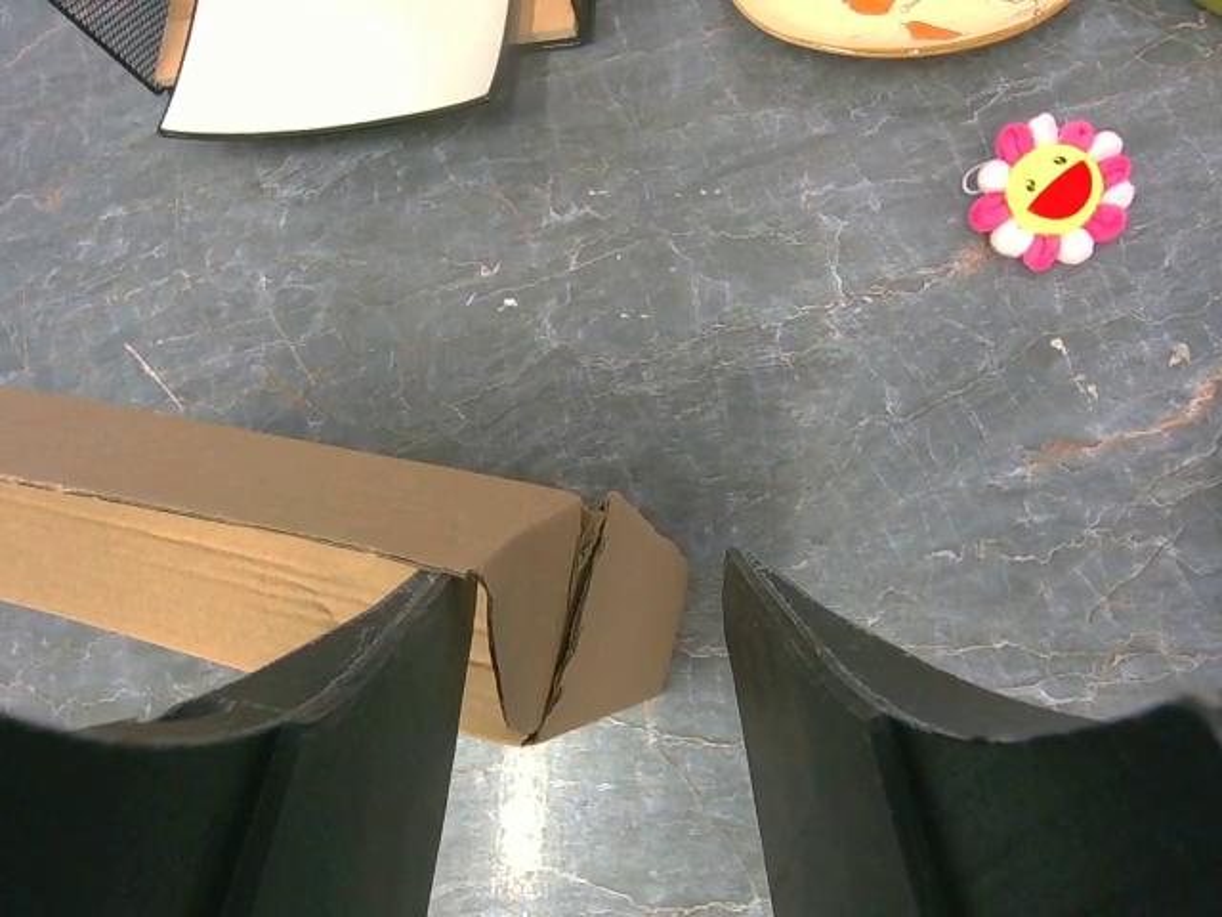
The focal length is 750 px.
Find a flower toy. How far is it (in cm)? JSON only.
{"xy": [1054, 191], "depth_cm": 32.7}
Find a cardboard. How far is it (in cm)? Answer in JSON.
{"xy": [214, 543], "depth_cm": 19.8}
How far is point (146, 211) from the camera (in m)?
0.478
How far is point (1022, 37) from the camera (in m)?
0.365
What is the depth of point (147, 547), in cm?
20.5
